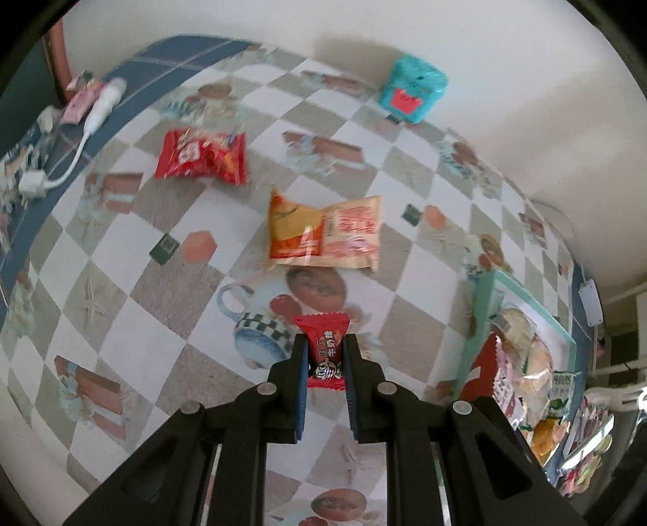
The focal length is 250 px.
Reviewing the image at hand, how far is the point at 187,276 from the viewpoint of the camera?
0.583ft

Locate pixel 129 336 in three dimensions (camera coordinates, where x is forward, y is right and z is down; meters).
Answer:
(0.151, -0.156, 0.047)

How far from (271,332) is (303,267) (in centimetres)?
5.9

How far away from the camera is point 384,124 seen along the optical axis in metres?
0.290

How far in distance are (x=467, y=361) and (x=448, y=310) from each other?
0.183 ft

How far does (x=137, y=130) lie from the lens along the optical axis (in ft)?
0.655

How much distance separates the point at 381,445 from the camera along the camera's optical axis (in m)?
0.175

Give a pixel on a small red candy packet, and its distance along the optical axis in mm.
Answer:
[326, 348], 114 mm

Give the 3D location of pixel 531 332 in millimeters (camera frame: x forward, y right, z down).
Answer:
(208, 244, 64)

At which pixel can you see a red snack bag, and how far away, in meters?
(202, 156), 0.170 meters

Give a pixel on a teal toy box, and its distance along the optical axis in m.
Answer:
(413, 89), 0.249 m

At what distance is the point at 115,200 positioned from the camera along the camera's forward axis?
6.89 inches

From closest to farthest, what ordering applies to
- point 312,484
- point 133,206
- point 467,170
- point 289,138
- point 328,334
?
point 328,334 < point 312,484 < point 133,206 < point 289,138 < point 467,170

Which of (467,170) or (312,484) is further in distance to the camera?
(467,170)

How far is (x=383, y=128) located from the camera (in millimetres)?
285

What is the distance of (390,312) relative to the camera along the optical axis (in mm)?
211

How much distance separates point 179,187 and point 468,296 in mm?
317

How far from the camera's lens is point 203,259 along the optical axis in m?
0.185

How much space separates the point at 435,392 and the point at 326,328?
157 mm

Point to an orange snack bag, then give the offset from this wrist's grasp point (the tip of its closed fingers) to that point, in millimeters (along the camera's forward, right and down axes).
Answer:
(324, 233), offset (46, 1, -67)
